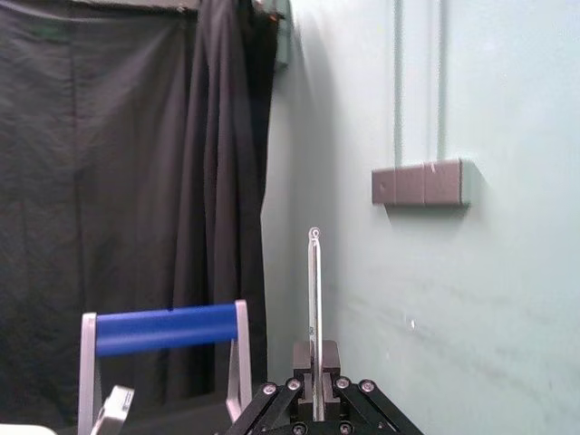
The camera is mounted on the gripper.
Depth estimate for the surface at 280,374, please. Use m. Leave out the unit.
1.561
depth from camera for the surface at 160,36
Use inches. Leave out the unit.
50.3
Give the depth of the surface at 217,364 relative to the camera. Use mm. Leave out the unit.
1100
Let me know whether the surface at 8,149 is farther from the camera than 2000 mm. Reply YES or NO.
NO
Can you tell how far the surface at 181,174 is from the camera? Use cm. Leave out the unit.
126.5
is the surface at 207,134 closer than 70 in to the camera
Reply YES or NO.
YES
